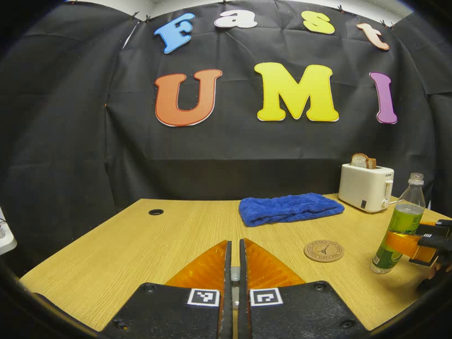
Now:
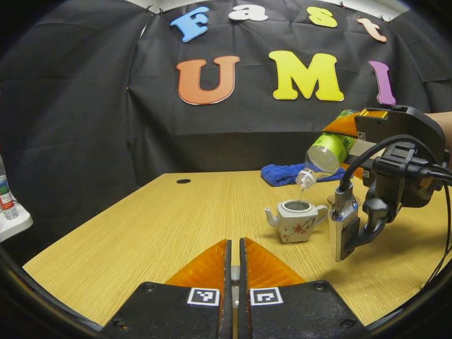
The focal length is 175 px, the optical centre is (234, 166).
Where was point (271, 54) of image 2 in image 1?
[257, 67]
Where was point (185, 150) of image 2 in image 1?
[161, 177]
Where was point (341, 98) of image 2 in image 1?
[335, 117]
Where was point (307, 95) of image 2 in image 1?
[297, 115]
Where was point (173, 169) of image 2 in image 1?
[151, 195]
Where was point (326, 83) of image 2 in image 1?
[319, 100]
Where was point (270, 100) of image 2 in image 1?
[254, 121]
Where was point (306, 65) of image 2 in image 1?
[297, 79]
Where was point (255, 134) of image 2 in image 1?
[235, 161]
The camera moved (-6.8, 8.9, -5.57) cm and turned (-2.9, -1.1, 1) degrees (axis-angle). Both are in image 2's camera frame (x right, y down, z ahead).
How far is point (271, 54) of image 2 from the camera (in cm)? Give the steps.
In image 1: (257, 67)
Lens distortion: too large to triangulate
Estimated depth ≈ 61.9 cm
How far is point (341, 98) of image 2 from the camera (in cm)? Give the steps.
In image 1: (335, 117)
Lens distortion: too large to triangulate
Estimated depth ≈ 60.8 cm
